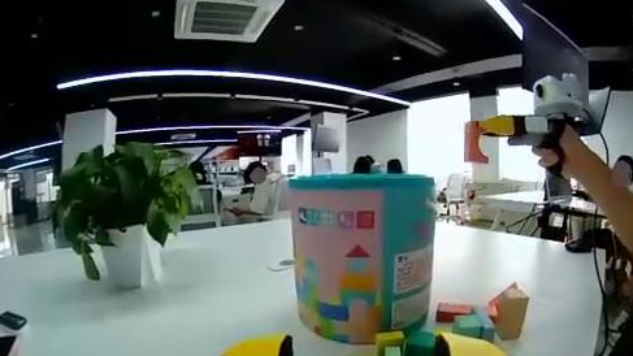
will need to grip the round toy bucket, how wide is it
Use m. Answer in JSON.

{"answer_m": 0.170}

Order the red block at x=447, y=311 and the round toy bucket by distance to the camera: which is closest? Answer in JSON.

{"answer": "round toy bucket"}

